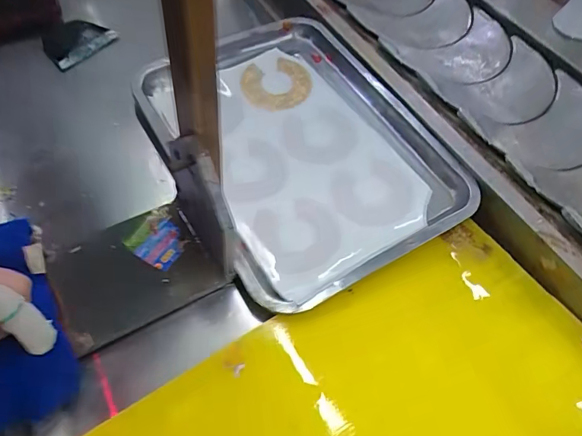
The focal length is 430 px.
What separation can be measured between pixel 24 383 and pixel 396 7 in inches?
28.46

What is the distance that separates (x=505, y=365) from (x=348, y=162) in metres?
0.239

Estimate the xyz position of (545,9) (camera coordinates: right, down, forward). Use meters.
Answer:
(0.416, -0.342, 0.707)

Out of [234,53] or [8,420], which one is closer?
[8,420]

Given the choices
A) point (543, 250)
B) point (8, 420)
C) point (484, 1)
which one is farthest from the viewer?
point (484, 1)

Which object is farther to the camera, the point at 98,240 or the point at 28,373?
the point at 98,240

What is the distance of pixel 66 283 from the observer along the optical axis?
0.410 metres

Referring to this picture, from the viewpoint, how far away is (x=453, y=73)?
0.556 meters

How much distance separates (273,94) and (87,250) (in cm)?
28.4

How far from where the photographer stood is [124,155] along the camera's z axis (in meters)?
0.645

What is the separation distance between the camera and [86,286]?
0.411 meters

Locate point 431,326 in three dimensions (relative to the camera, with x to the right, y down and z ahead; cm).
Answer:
(11.5, 8.9, 35.4)

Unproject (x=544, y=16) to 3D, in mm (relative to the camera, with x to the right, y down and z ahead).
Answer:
(422, -336, 717)

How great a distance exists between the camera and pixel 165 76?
497 millimetres

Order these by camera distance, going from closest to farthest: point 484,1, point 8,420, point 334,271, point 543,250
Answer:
point 8,420, point 334,271, point 543,250, point 484,1

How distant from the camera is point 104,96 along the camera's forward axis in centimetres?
53.1

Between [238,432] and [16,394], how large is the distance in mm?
156

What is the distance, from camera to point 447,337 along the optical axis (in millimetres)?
353

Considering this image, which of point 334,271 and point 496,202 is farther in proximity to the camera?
point 496,202

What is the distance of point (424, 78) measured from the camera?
0.522 metres

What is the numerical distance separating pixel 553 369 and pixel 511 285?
0.078m

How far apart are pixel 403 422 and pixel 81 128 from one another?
22.29 inches

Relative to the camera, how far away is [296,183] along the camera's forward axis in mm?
439
